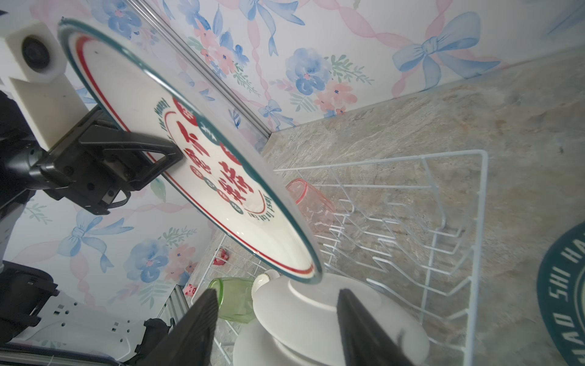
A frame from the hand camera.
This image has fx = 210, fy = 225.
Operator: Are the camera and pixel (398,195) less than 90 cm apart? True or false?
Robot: True.
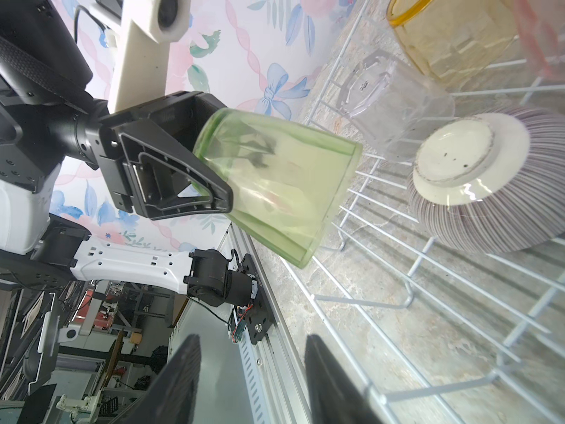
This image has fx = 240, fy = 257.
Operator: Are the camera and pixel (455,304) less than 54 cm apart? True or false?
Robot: True.
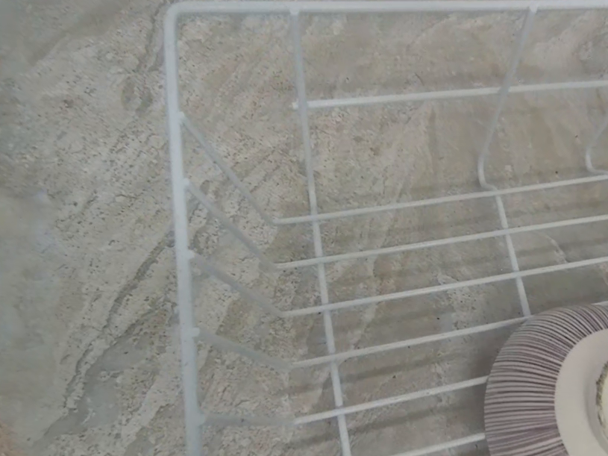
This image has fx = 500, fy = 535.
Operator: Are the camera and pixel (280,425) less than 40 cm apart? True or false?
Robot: True.
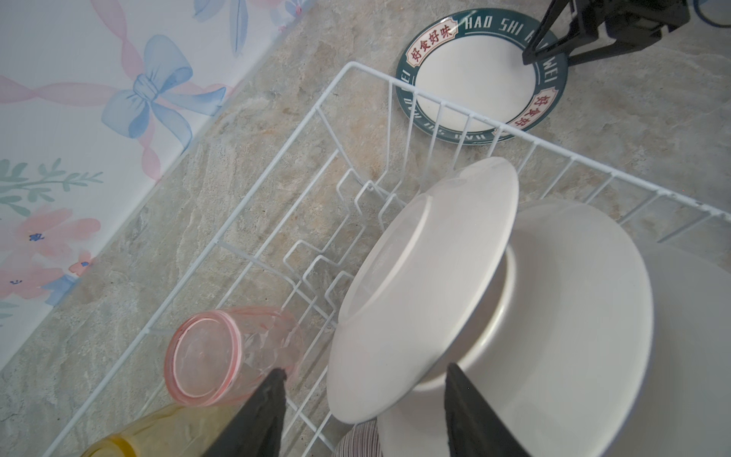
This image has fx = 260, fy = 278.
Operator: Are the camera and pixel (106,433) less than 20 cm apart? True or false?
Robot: False.
